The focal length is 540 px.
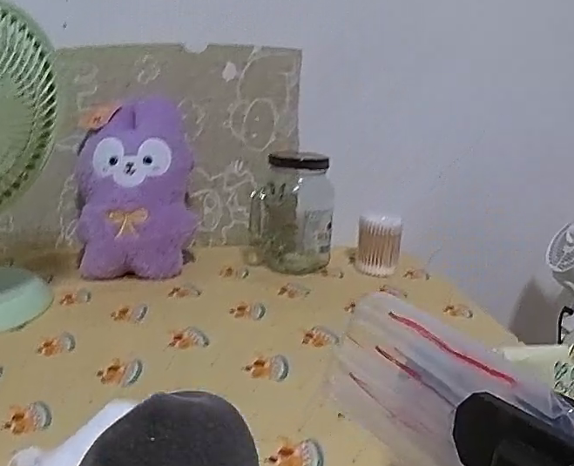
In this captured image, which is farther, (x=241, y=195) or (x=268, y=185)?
(x=241, y=195)

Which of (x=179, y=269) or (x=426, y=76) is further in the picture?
(x=426, y=76)

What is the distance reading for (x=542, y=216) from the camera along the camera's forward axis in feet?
2.894

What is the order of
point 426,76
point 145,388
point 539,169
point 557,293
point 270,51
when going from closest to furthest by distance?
point 145,388 → point 270,51 → point 426,76 → point 539,169 → point 557,293

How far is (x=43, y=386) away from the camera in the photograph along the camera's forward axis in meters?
0.363

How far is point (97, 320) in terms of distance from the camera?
48.1cm

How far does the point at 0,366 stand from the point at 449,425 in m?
0.378

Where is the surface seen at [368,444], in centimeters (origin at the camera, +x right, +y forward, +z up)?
(5.7, 33.0, -13.4)

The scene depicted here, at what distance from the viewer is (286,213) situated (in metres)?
0.634

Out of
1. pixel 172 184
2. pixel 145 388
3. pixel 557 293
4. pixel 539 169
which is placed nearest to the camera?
pixel 145 388

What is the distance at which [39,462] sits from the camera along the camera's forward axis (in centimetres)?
23.4

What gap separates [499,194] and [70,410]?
74.3 centimetres

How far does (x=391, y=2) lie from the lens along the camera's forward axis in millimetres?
722

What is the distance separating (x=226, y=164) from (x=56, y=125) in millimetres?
291

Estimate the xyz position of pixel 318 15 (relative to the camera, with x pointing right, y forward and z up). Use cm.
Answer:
(5.4, 70.0, 30.4)

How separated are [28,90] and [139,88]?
0.253 meters

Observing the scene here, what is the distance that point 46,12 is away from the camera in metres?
0.599

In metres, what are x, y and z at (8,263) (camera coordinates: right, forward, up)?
(-0.350, 0.619, -0.025)

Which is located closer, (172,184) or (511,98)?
(172,184)

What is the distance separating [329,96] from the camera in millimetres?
732

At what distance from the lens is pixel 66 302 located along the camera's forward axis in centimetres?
52.8

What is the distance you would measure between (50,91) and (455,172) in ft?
1.952

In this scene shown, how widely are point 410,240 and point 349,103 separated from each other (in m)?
0.228
